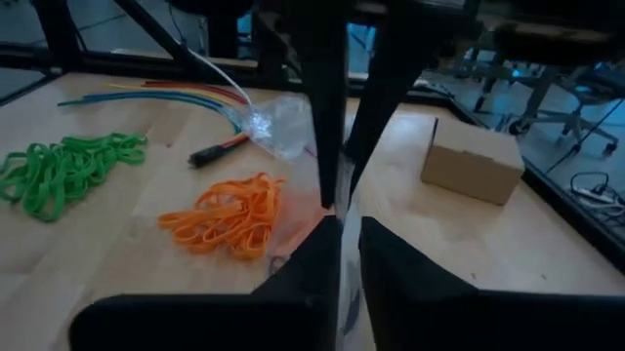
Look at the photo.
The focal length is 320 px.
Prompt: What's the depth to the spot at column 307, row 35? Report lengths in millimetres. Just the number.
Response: 106

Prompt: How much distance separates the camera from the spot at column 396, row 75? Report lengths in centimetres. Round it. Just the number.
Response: 11

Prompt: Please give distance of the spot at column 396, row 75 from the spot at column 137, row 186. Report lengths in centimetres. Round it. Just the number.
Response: 30

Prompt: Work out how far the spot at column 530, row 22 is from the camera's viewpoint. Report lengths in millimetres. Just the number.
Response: 111

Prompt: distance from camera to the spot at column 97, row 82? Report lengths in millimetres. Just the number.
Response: 535

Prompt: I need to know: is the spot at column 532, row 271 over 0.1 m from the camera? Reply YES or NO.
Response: YES

